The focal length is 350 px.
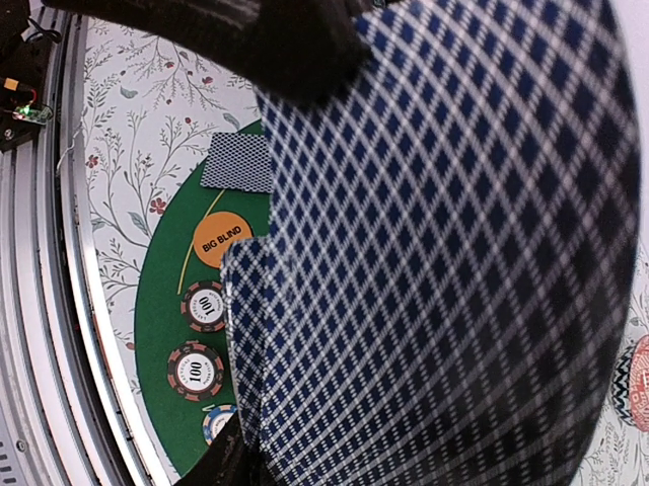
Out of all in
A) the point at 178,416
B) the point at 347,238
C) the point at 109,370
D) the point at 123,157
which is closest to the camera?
the point at 347,238

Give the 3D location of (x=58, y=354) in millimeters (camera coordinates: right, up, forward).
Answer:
(-221, -94, 214)

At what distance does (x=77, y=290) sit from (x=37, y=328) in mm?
53

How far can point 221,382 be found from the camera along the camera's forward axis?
0.213 metres

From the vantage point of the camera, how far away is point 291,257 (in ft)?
0.198

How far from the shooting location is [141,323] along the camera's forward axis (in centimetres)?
23.8

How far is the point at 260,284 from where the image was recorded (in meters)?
0.066

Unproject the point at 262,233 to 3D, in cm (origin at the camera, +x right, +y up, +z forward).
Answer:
(-5.3, 0.6, 28.2)

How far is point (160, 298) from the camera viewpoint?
249 millimetres

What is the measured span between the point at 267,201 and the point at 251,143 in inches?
2.47

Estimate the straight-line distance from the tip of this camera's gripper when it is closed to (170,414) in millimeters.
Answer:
189

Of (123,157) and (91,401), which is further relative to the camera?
(123,157)

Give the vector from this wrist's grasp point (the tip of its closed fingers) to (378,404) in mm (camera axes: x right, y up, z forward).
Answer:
(7, 26, -42)

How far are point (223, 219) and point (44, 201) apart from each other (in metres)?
0.187

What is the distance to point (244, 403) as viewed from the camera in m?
0.069

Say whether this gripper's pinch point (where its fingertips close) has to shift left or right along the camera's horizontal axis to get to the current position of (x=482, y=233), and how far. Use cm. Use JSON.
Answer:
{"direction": "right", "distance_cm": 1.8}

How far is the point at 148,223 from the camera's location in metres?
0.269

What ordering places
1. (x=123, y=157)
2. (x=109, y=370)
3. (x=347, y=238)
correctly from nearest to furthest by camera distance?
1. (x=347, y=238)
2. (x=109, y=370)
3. (x=123, y=157)

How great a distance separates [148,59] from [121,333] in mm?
308

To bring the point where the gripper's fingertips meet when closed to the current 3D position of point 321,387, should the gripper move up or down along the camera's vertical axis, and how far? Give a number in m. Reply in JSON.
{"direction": "up", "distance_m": 0.026}

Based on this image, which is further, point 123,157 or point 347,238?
point 123,157

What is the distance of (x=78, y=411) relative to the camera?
20.3cm

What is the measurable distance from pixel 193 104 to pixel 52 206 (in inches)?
6.97

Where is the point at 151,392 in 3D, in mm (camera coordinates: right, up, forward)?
(-133, -115, 222)

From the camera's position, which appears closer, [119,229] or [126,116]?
[119,229]

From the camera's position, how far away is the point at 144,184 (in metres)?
0.279
